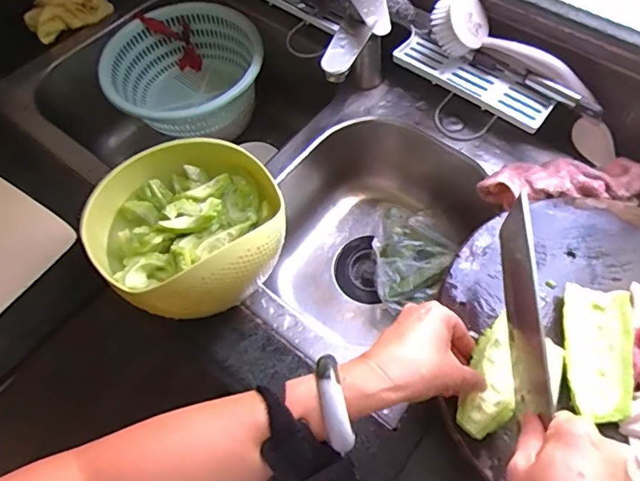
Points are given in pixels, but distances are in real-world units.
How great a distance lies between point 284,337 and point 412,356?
0.661 feet

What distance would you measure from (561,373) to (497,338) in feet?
0.21

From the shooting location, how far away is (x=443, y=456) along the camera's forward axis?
478 mm

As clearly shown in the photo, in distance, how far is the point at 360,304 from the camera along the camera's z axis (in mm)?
721

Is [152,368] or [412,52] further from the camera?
[152,368]

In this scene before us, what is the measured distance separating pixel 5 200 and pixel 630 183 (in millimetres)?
784

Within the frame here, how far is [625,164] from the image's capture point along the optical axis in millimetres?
580

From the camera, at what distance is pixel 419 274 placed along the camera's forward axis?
26.21 inches

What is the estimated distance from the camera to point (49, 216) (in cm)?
65.1

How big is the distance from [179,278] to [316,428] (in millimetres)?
176

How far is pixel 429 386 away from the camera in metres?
0.38

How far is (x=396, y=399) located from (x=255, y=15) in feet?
2.19

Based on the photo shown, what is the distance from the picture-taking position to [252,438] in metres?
0.35

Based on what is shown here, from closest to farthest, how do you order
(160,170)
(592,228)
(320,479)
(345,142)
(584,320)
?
(320,479) < (584,320) < (592,228) < (160,170) < (345,142)

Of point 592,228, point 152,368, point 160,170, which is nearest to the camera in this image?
point 592,228

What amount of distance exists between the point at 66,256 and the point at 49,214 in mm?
74

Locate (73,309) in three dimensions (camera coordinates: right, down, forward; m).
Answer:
(-0.288, 0.079, 0.615)

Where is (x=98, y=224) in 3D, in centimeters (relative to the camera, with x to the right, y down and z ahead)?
(-23.8, -1.8, 55.4)

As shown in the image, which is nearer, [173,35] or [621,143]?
[621,143]

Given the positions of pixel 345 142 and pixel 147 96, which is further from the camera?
pixel 147 96

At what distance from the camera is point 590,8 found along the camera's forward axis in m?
0.53

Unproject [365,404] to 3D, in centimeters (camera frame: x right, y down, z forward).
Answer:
(3.4, 11.8, 36.6)

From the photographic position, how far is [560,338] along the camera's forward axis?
470mm
